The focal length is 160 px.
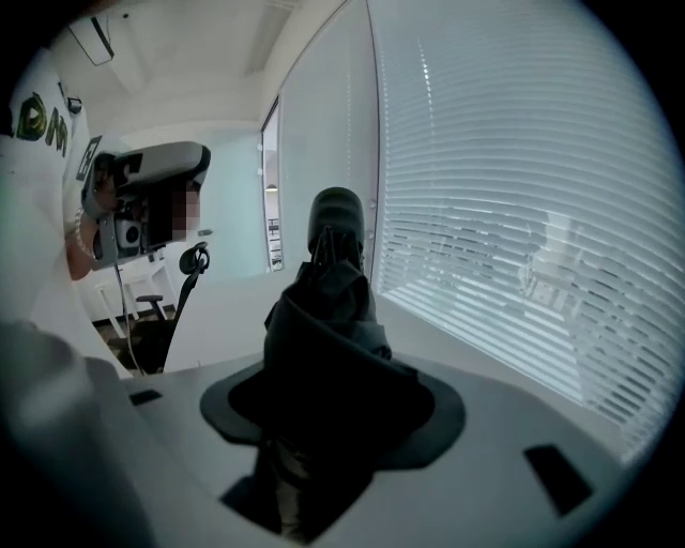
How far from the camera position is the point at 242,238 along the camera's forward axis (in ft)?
6.578

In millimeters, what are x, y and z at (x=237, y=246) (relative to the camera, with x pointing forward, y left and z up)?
(1996, 1450, 359)

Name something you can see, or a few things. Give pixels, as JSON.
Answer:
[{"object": "umbrella", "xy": [325, 310]}]

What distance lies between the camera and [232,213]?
1.903 m

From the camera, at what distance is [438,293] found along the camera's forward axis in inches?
16.28

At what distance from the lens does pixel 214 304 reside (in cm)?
40.4

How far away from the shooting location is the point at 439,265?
39.7cm

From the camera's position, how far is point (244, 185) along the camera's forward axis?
186.1cm

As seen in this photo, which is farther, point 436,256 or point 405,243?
point 405,243

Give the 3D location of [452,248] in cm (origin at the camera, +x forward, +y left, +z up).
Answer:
(35.8, -27.6, 6.0)

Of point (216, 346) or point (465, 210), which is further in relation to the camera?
point (465, 210)

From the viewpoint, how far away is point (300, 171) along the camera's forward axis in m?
0.944

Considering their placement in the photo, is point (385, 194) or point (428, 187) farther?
point (385, 194)

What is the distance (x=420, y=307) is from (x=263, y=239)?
2.204 meters

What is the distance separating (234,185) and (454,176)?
246.7 centimetres

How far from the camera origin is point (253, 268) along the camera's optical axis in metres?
2.103

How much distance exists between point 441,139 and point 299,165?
909 mm

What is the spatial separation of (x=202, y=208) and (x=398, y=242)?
2.467m
